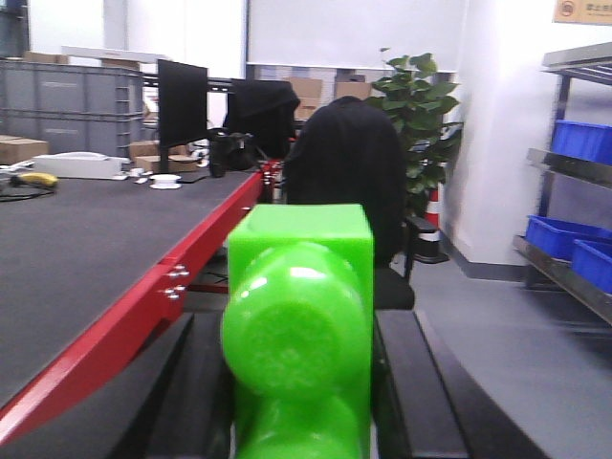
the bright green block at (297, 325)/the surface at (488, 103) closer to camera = the bright green block at (297, 325)
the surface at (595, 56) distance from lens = 220 cm
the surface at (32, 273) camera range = 94 cm
